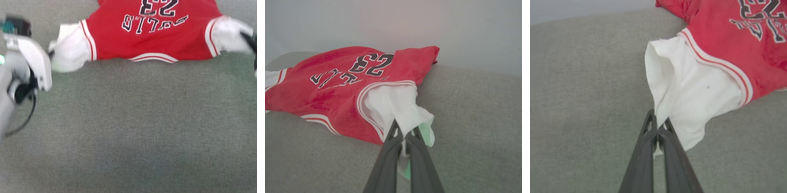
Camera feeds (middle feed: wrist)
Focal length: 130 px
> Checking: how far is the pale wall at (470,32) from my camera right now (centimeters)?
31.0 cm
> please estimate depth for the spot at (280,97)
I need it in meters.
0.265 m
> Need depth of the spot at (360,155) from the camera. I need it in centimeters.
20.9 cm
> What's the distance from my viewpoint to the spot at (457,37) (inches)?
13.1 in
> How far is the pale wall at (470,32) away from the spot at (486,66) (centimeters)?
11.6 cm
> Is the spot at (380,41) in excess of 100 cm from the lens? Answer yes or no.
No
